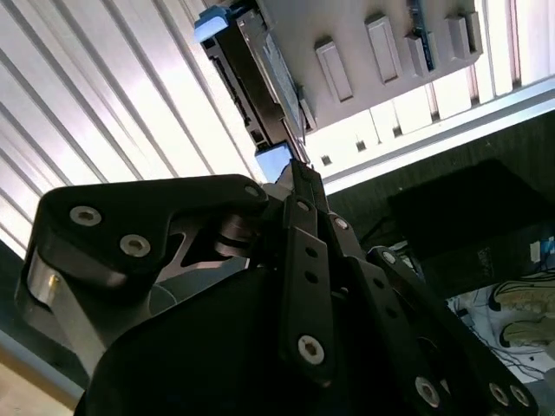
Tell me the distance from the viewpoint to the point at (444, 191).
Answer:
The camera is 1.208 m from the point at (444, 191).
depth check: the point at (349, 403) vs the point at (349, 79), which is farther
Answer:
I think the point at (349, 79).
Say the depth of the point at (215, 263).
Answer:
It's roughly 0.110 m from the lens.
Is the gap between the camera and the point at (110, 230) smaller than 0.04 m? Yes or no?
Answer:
no
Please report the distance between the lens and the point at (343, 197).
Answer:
Approximately 1.320 m.
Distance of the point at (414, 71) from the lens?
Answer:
It's about 0.313 m away.
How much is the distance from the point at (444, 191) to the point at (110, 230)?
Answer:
About 1.299 m, straight-line.
